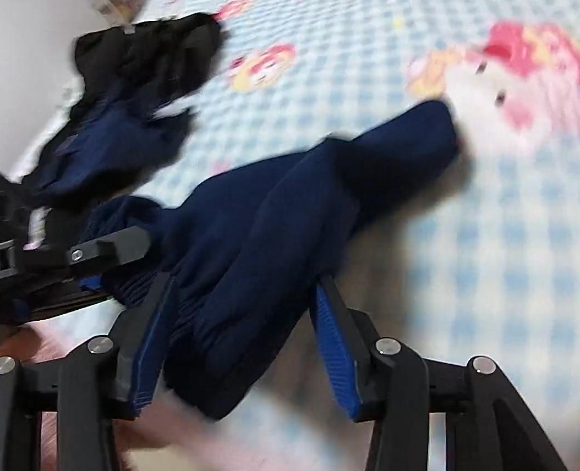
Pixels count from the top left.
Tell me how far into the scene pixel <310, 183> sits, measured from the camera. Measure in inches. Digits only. 6.3
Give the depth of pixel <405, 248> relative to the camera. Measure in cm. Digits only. 20.3
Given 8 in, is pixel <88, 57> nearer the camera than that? no
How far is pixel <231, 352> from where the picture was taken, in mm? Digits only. 136
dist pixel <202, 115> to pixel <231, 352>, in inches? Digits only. 14.1
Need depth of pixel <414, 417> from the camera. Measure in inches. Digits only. 2.4
